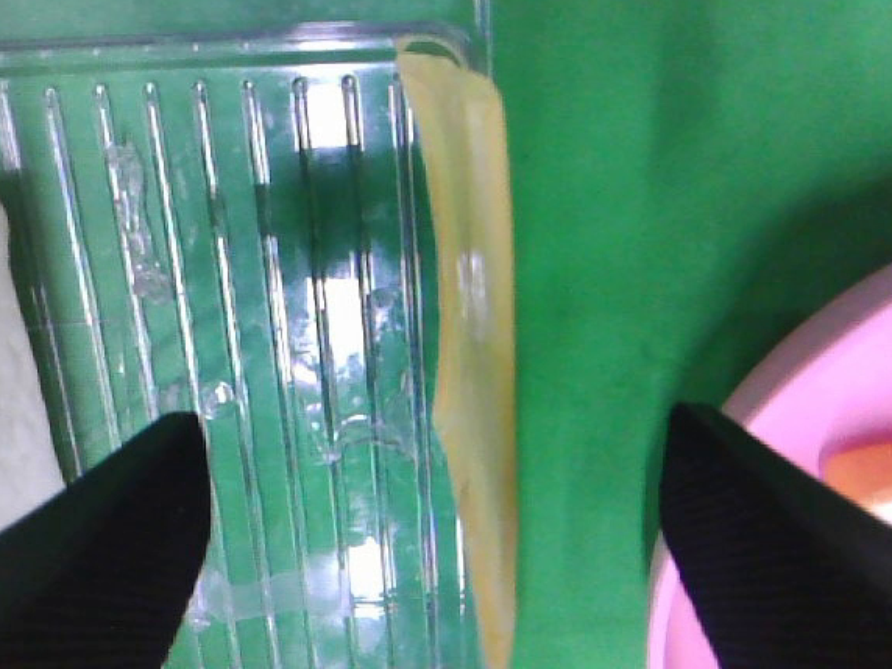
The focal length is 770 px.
Q1. how far do I still have to push forward to be even with the green cloth at pixel column 718, row 84
Give it in meters.
A1. 0.07 m

Q2. What two moves in the plane perpendicular to the gripper's axis would put the TCP in line with the green cloth at pixel column 718, row 84 in meters?
A2. 0.06 m right / 0.05 m up

